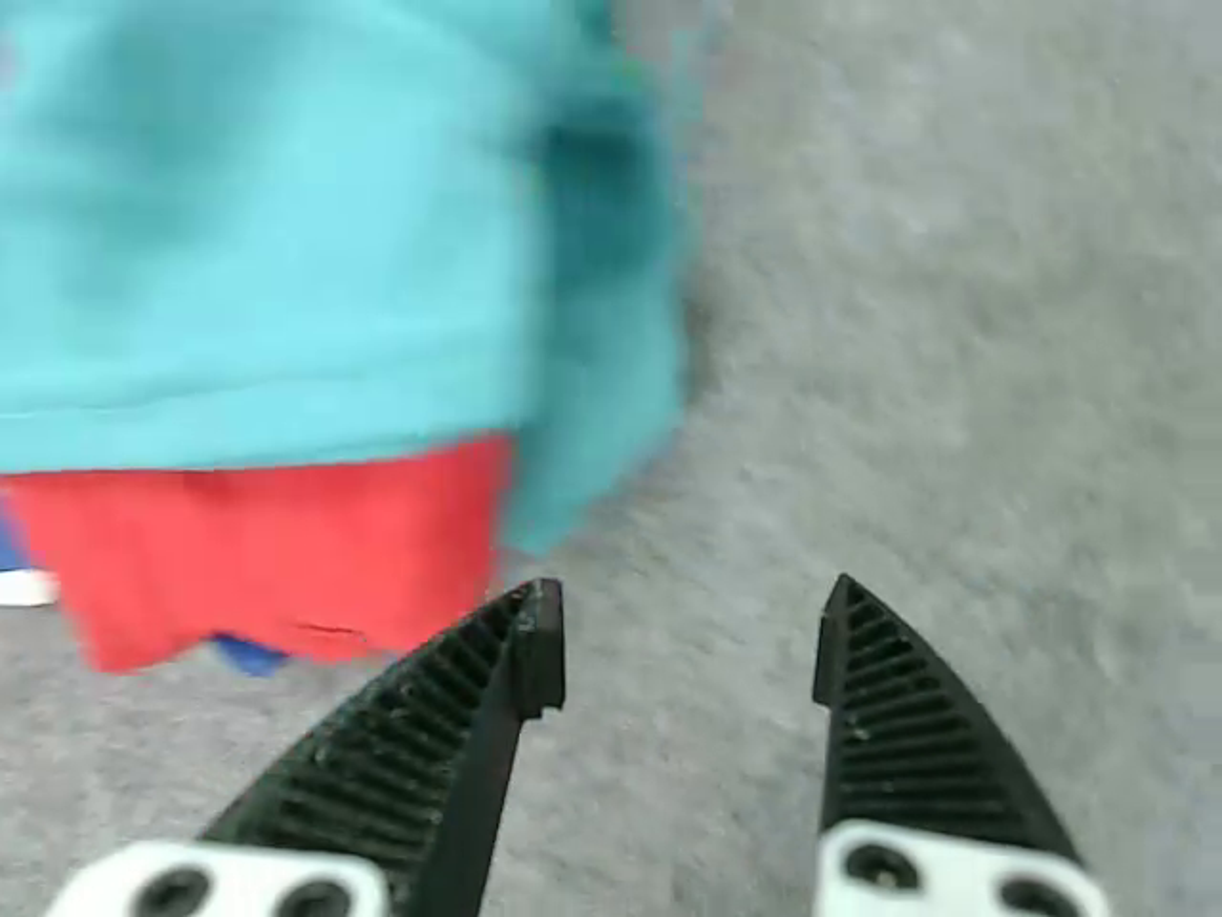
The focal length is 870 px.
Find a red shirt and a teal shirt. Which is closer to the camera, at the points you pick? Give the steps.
Red shirt: pixel (268, 543), depth ≈ 15.6 cm
Teal shirt: pixel (287, 211), depth ≈ 12.5 cm
Compare the depths: 12.5 < 15.6
Closer: teal shirt
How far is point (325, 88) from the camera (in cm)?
12.8
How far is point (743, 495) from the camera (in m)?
0.247
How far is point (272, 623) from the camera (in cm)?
16.7
